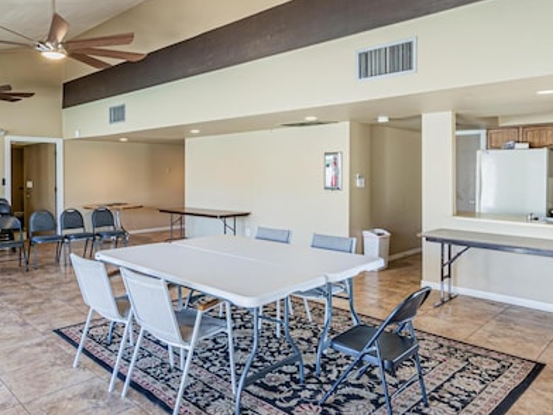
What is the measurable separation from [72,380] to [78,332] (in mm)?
888

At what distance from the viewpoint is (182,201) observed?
10.5 metres

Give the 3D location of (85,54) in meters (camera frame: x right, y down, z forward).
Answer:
(-2.12, -1.69, 4.57)

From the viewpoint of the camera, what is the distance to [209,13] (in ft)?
17.7

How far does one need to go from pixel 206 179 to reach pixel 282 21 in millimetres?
3999

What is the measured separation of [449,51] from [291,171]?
135 inches

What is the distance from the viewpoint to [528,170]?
580 centimetres

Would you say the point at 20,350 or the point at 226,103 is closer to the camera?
the point at 20,350

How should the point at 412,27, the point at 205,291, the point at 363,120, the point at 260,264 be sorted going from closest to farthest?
the point at 205,291 → the point at 260,264 → the point at 412,27 → the point at 363,120

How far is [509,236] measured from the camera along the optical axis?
469cm

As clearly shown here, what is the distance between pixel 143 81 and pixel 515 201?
543 centimetres

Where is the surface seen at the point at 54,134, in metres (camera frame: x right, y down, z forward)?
(-4.48, -1.46, 8.34)

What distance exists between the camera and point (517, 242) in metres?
4.32

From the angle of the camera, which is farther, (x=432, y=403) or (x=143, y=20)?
(x=143, y=20)

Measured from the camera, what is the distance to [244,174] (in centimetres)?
748

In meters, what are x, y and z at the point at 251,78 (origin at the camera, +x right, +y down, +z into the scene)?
(-0.31, -1.54, 5.14)

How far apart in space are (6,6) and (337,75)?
3585 mm

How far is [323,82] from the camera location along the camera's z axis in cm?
449

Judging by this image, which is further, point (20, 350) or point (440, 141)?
point (440, 141)

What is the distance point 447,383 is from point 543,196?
357cm

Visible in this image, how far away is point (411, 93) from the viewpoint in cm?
399

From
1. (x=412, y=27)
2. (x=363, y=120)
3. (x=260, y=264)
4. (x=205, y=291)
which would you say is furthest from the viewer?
(x=363, y=120)

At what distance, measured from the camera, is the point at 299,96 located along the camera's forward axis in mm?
4711
